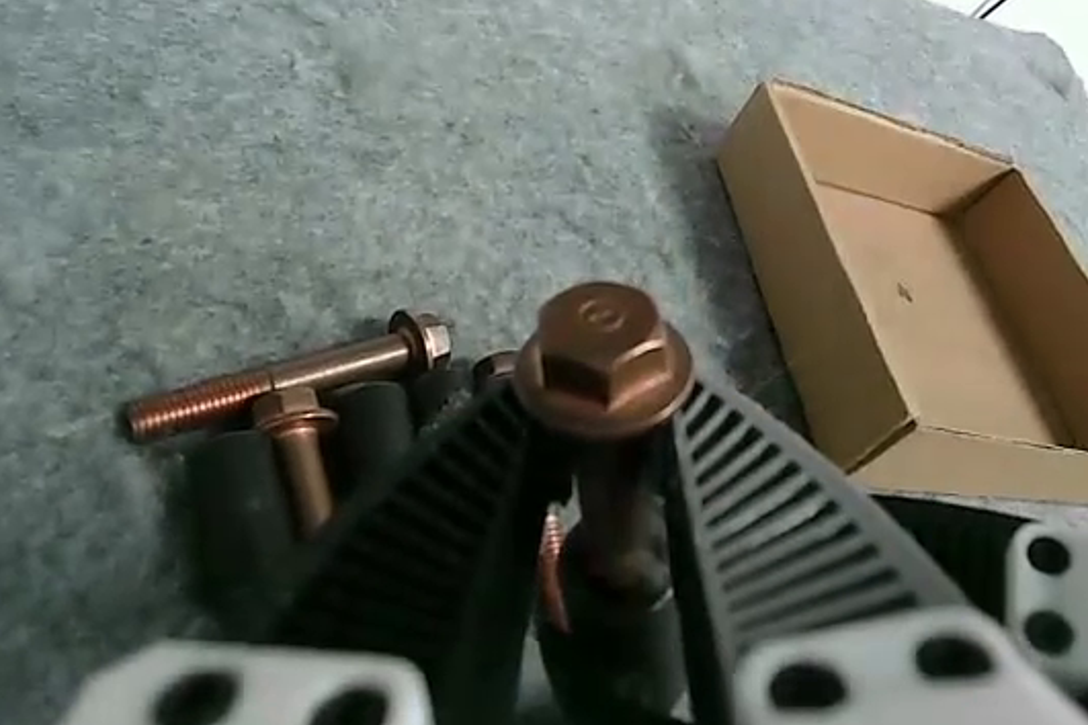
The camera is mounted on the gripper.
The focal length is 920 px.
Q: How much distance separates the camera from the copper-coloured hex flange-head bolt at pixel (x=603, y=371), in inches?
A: approx. 4.2 in
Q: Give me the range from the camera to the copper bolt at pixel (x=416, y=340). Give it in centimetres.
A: approx. 23.9 cm
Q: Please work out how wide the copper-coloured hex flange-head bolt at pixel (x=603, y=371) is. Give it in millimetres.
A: approx. 20 mm
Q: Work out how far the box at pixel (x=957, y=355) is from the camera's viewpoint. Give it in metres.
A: approx. 0.378 m
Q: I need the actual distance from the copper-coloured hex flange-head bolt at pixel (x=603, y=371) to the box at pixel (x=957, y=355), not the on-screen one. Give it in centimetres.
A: approx. 30.4 cm
